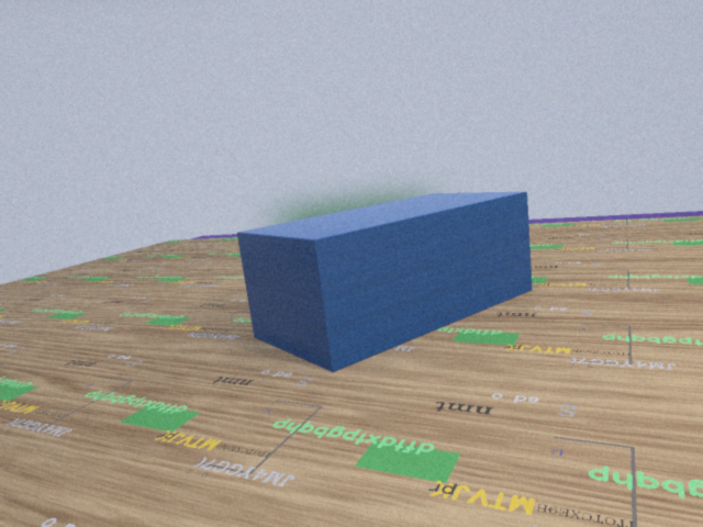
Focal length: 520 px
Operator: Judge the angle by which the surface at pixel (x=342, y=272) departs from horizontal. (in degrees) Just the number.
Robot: 90
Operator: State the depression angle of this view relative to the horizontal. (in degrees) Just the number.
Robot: 12
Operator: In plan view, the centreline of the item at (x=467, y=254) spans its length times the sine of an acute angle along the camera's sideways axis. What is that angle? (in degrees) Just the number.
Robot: 54
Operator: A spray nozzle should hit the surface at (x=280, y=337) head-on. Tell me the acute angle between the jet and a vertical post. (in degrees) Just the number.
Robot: 90
